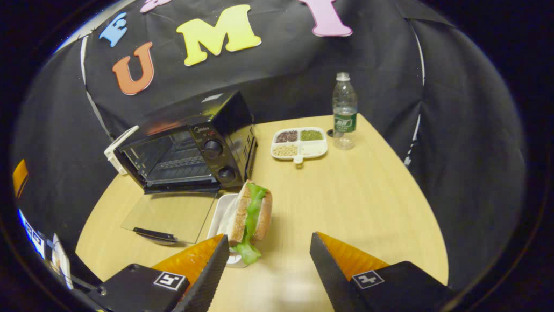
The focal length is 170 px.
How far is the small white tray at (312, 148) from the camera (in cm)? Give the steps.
Real size ~ 15.9 cm
Edge pixels: (270, 147), (327, 143)
Apparent size = sqrt((327 - 270)**2 + (147 - 143)**2) = 57 px
Distance from the camera = focal length * real size / apparent size = 170 * 15.9 / 57 = 47.4 cm
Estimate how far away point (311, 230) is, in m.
0.277
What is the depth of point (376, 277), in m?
0.060
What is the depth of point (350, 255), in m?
0.095
